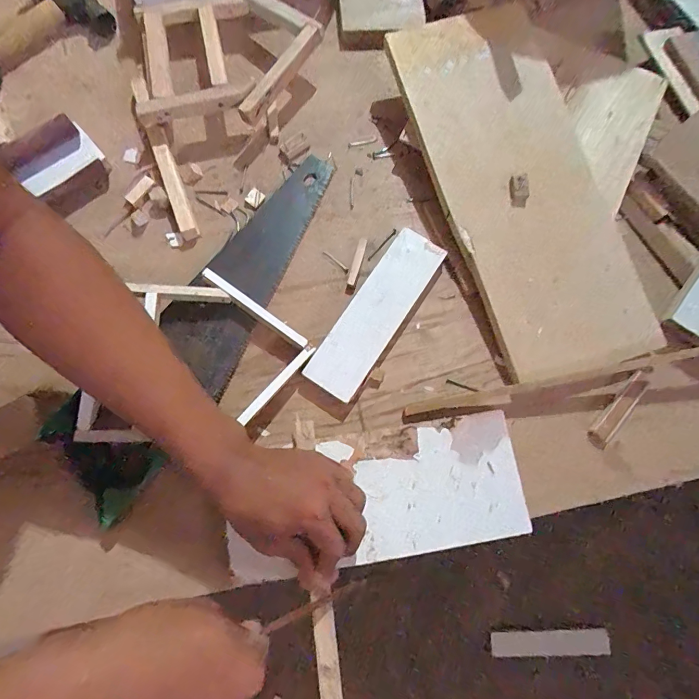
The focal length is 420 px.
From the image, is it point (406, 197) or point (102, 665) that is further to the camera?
point (406, 197)

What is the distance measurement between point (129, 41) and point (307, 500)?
63.0cm

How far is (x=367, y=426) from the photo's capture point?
0.43 meters

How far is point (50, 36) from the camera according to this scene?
1.797 feet

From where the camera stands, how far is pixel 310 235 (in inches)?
19.15

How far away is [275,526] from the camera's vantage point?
0.33 metres

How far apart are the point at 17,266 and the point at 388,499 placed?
35.1 cm

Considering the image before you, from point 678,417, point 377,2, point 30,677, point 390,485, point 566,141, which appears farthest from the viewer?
point 377,2

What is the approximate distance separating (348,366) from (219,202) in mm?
250

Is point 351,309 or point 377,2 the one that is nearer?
point 351,309

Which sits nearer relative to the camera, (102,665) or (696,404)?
(102,665)

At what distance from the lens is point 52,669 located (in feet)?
0.70

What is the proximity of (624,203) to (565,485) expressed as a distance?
35.9cm

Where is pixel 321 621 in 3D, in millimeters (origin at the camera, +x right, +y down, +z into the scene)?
(-24, 234, 361)

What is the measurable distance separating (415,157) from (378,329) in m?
0.21

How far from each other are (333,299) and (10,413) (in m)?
0.34

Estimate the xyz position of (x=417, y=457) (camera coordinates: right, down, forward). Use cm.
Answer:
(6.7, 10.6, 41.2)

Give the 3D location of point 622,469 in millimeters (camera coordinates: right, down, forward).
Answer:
(290, 128, 445)

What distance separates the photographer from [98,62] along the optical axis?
1.804 feet

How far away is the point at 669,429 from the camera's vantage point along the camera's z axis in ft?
1.53

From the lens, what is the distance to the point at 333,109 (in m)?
0.55

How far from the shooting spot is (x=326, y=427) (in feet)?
1.41

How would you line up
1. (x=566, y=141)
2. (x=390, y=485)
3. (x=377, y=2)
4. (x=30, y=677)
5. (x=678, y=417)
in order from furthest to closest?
1. (x=377, y=2)
2. (x=566, y=141)
3. (x=678, y=417)
4. (x=390, y=485)
5. (x=30, y=677)
